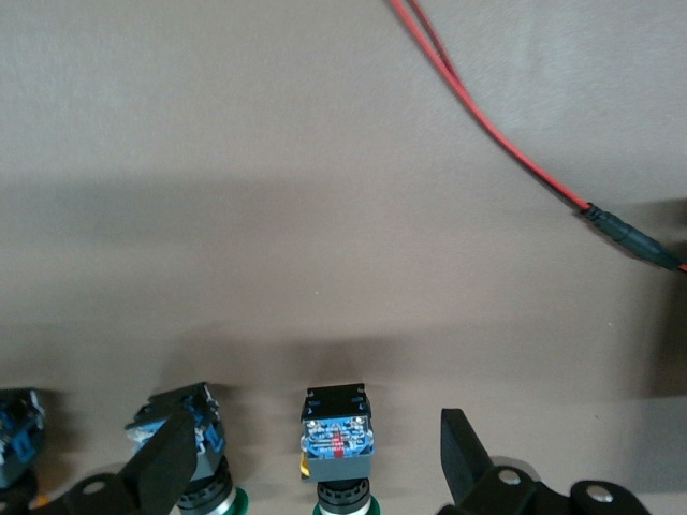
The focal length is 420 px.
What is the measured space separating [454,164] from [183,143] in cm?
12.7

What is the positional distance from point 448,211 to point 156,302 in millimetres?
155

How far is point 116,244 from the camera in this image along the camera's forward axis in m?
0.203

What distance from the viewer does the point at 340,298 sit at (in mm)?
216

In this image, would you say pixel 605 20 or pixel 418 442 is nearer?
pixel 605 20

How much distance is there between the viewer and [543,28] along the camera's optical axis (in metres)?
0.181

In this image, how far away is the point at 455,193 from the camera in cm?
20.1

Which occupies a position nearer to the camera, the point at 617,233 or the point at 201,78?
the point at 201,78

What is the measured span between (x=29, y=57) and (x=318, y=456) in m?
0.225

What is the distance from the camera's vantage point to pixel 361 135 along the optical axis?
0.630 ft

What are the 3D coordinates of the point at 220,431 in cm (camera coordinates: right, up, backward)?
(-7.0, -9.5, -23.1)

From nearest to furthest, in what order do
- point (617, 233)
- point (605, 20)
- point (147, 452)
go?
1. point (147, 452)
2. point (605, 20)
3. point (617, 233)

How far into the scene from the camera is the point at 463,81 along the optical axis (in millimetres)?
186

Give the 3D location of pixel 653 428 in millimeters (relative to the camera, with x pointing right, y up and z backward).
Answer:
(184, -100, -248)

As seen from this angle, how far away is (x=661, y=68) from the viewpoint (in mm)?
188

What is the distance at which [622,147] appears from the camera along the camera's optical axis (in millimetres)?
198

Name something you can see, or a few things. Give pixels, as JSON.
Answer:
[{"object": "red wire", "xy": [483, 122]}]

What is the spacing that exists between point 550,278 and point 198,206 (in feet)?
0.597
